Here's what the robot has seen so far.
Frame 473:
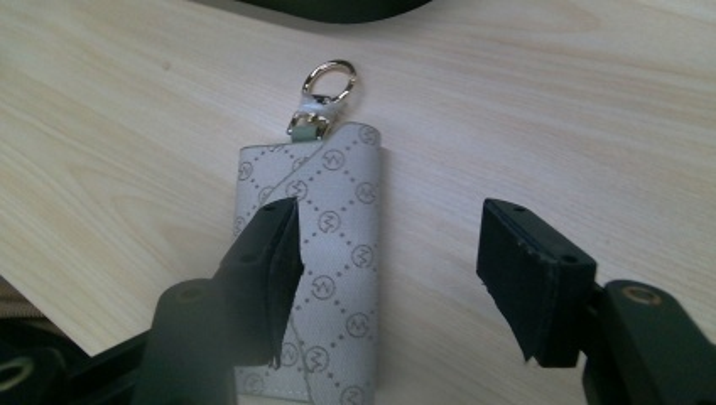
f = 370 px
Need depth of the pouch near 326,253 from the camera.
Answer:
~136 millimetres
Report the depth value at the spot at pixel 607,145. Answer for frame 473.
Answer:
~143 millimetres
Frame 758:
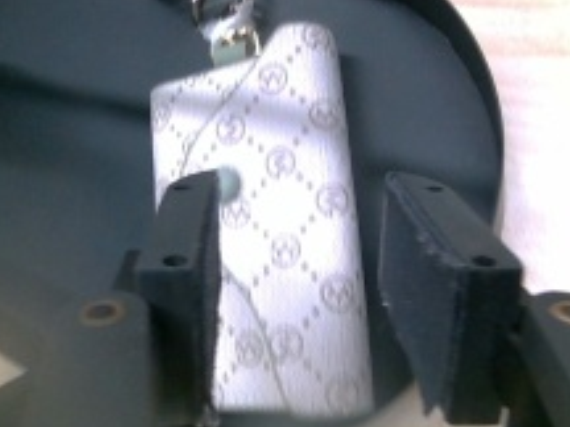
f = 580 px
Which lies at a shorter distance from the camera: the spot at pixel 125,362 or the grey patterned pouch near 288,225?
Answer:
the spot at pixel 125,362
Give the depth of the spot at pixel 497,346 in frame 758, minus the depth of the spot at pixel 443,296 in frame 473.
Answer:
-71 millimetres
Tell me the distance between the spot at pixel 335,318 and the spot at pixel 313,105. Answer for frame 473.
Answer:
~94 millimetres
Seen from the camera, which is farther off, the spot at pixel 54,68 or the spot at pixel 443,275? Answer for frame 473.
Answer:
the spot at pixel 54,68
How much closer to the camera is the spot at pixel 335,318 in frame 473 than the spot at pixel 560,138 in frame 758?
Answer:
24 millimetres
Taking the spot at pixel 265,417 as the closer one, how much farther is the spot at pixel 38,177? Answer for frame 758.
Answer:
~53 millimetres
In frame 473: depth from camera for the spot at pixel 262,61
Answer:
~195 millimetres
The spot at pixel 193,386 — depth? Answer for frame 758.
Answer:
~79 millimetres
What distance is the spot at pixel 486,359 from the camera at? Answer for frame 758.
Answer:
~76 millimetres
